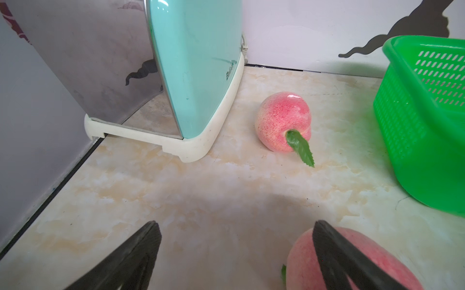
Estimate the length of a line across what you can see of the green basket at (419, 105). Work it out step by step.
Physical size ≈ 21.4 cm
Edges: (419, 36), (419, 200)
Size in pixels = 200 - 36 = 164 px
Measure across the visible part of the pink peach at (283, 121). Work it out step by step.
Physical size ≈ 6.4 cm
Edges: (255, 121), (310, 121)
Size in pixels = 310 - 255 = 55 px
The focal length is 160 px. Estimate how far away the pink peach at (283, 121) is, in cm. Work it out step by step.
Distance = focal length · physical size / size in pixels = 160 · 6.4 / 55 = 18.6 cm
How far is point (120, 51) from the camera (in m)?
0.137
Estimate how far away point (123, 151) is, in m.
0.220
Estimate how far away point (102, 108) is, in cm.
19.2
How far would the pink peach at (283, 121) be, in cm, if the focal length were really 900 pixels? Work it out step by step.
Distance = focal length · physical size / size in pixels = 900 · 6.4 / 55 = 104.7 cm
